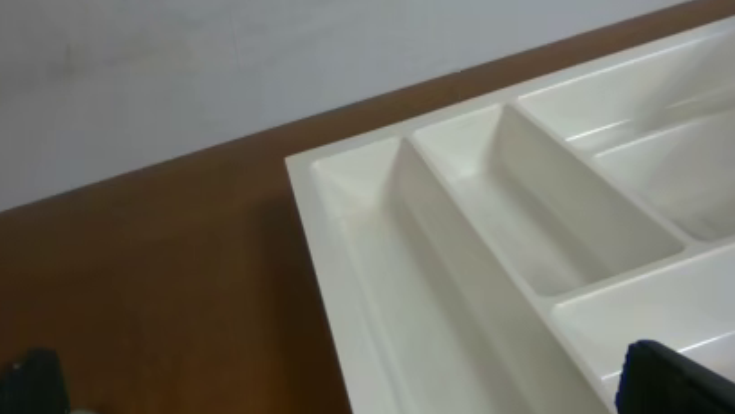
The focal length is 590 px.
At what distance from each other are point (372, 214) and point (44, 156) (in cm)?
35.7

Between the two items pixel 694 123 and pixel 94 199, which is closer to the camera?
pixel 694 123

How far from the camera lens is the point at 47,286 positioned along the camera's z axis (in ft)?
1.509

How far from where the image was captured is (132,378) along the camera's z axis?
0.356 meters

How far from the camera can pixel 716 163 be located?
0.380 meters

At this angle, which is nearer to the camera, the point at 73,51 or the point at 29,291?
the point at 29,291

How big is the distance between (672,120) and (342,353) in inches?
13.45

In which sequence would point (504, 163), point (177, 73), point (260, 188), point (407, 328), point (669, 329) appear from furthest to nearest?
point (177, 73), point (260, 188), point (504, 163), point (407, 328), point (669, 329)

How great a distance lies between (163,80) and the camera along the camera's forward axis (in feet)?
1.846

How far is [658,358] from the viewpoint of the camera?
8.8cm

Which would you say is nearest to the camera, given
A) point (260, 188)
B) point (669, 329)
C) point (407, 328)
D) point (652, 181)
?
point (669, 329)

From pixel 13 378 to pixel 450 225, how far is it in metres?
0.297

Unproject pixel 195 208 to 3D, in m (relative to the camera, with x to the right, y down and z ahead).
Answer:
(-0.151, 0.001, 0.510)

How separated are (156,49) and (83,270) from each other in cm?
21.8

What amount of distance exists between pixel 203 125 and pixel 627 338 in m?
0.450

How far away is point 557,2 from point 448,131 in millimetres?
283

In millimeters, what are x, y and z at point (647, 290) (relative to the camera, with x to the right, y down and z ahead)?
(129, 38, 277)

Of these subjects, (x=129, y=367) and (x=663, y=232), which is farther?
(x=129, y=367)

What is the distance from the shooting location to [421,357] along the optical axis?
0.324 metres

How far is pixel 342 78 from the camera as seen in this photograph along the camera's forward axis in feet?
1.987

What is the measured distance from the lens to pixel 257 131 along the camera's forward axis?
61.3cm

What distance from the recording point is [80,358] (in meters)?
0.381

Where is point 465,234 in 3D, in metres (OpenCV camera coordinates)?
(0.055, 0.015, 0.336)
